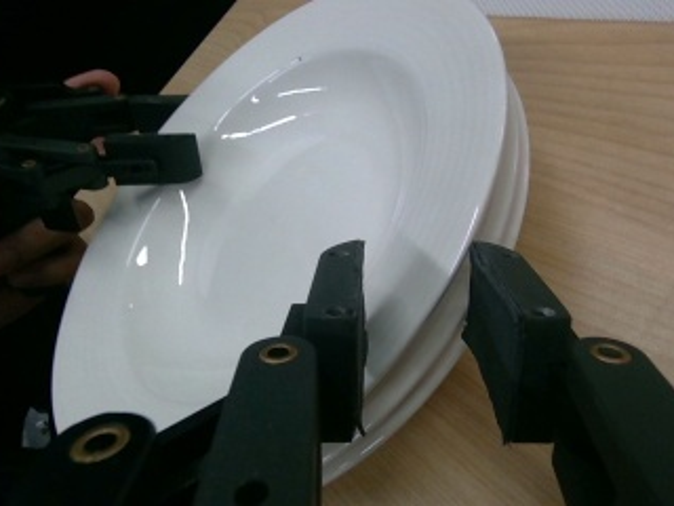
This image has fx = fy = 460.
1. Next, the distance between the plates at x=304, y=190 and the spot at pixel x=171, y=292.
8.0 cm.
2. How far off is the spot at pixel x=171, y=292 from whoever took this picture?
22.5 cm.
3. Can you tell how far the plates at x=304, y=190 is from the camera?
21.4 cm.
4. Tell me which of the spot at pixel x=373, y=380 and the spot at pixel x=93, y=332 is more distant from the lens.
The spot at pixel x=93, y=332.
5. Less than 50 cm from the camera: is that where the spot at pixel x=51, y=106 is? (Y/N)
Y.
